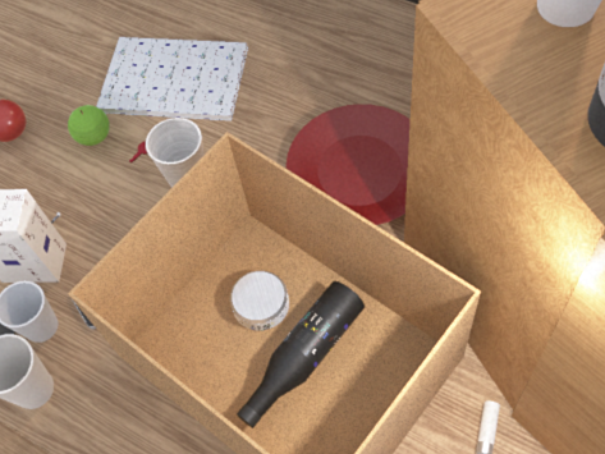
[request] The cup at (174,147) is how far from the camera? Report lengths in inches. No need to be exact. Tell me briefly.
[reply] Maybe 50 inches.
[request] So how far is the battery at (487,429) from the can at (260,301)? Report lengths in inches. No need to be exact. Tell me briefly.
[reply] approx 14 inches
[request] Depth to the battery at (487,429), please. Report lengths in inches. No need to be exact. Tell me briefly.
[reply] The battery at (487,429) sits about 41 inches away.
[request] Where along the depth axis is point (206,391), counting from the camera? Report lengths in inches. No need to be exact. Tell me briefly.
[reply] Roughly 44 inches from the viewpoint.
